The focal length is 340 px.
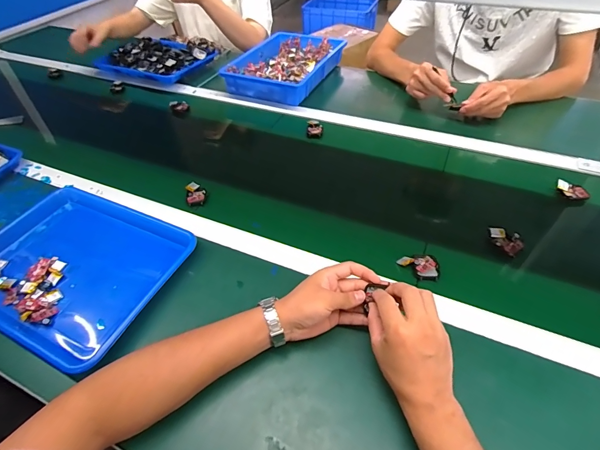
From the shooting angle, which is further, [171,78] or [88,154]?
[88,154]

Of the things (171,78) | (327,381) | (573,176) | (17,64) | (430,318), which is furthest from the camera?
(17,64)

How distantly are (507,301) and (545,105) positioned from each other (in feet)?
1.970

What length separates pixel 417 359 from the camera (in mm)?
340

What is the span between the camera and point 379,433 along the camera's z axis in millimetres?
376

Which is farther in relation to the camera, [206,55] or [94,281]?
[206,55]

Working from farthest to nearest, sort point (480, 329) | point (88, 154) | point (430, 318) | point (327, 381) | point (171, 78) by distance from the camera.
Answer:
point (88, 154) → point (171, 78) → point (480, 329) → point (327, 381) → point (430, 318)

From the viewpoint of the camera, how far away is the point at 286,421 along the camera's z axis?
0.387m

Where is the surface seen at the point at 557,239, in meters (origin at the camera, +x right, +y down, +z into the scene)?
(0.591, 0.034, 0.787)

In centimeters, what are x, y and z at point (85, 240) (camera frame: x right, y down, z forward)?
(-37.1, 2.6, 57.5)

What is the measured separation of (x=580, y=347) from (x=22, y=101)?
1714 millimetres

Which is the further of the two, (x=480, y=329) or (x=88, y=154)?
(x=88, y=154)

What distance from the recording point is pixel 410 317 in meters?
0.357

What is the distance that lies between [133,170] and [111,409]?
70.09 inches

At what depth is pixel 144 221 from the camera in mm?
593

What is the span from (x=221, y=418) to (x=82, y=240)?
0.395 meters

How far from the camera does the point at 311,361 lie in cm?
43.0

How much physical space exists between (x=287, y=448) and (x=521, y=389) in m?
0.291

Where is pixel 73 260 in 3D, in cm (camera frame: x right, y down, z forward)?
(-37.4, 5.9, 54.6)

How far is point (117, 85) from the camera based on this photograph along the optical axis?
3.140ft

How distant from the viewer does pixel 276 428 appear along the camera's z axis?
0.382 meters

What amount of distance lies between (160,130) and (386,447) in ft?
6.304

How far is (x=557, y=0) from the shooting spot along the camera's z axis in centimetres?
24.2
